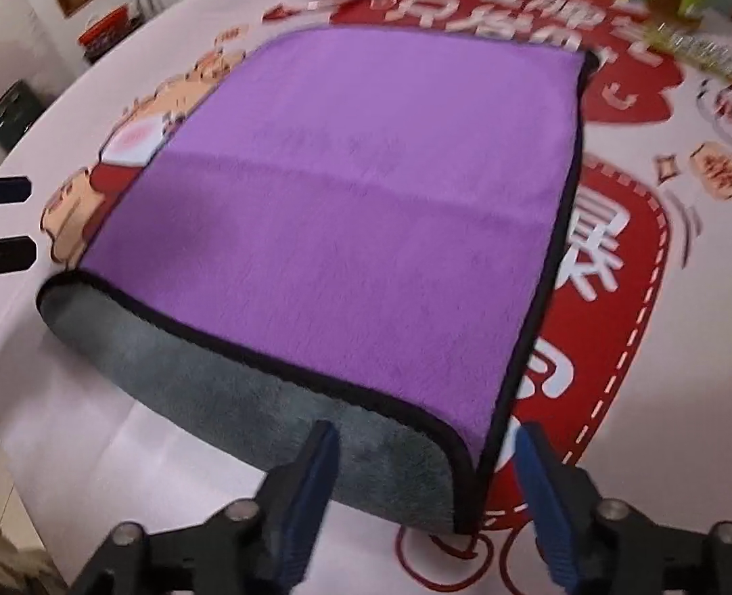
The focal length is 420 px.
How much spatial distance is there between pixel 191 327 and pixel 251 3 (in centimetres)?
44.5

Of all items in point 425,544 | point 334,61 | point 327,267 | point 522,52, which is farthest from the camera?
point 334,61

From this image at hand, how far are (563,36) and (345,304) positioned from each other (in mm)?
310

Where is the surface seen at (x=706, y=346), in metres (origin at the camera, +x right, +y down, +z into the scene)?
(0.168, 0.022, 0.154)

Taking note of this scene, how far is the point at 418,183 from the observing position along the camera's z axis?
219 millimetres

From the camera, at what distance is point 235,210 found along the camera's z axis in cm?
23.4

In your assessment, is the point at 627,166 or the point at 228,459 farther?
the point at 627,166

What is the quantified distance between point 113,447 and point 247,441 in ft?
0.33

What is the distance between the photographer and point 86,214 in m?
0.28

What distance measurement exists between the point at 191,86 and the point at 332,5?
0.17 meters

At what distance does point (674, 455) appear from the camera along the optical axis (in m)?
0.14

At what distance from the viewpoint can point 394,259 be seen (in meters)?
0.20

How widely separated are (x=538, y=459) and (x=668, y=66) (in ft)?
1.23

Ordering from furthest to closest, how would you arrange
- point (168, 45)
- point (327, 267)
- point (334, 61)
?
point (168, 45) → point (334, 61) → point (327, 267)

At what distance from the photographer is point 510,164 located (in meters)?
0.21

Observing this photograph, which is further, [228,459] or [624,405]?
[228,459]

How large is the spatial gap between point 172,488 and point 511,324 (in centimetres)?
18.1

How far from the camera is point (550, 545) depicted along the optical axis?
0.07m

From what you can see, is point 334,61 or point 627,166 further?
point 334,61

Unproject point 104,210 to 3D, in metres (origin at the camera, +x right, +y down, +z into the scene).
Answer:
(-0.207, -0.070, 0.273)

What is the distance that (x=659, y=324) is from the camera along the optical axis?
0.16 meters

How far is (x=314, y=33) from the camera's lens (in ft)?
1.06

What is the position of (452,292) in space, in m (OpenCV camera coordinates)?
(0.040, -0.002, 0.187)
